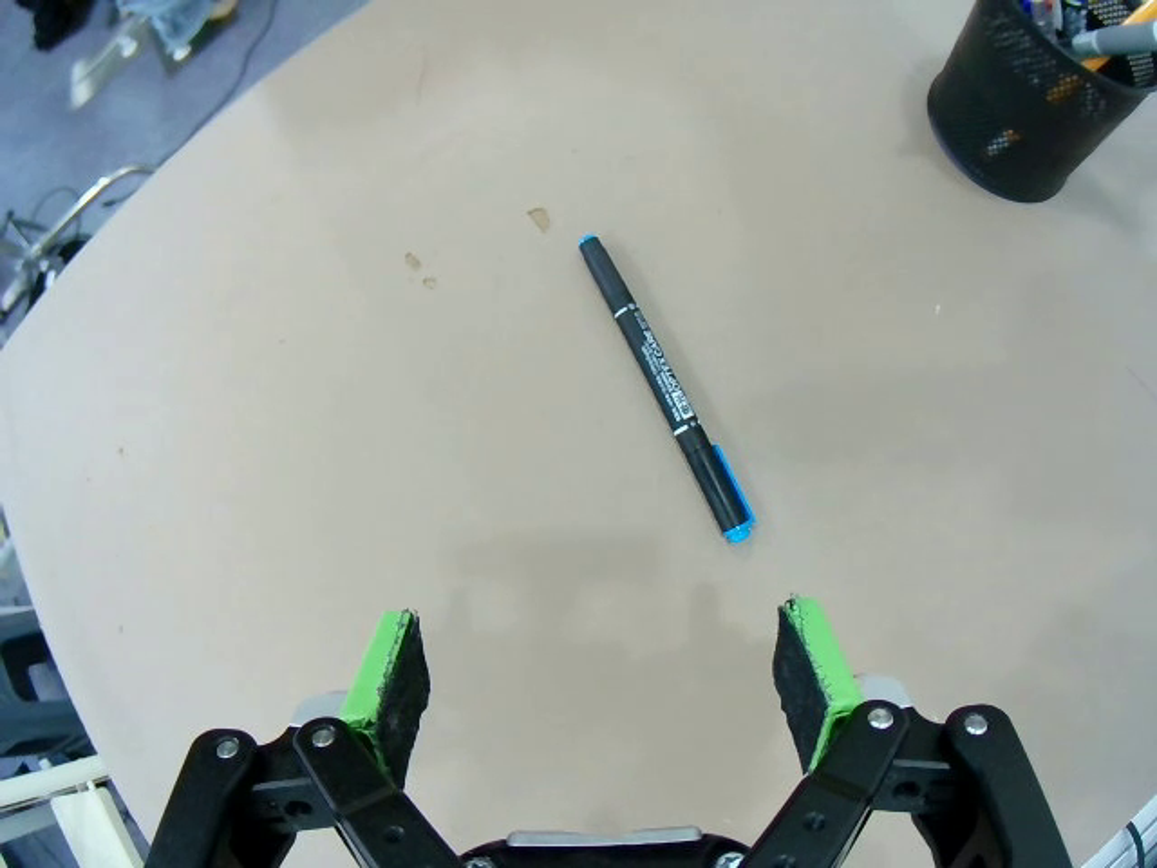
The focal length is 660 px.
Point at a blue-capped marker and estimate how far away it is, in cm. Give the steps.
Pixel: (705, 460)
Edge pixels: (592, 235), (745, 538)
Size in the image = sqrt((745 - 592)**2 + (538 - 235)**2) = 339 px
True size ~ 13.2 cm
Distance = focal length * true size / size in the image = 660 * 13.2 / 339 = 25.7 cm
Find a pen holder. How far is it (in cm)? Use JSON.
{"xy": [1018, 113], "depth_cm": 18.7}
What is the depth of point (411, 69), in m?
0.284
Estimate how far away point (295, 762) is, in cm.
9.3
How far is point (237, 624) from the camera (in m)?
0.268
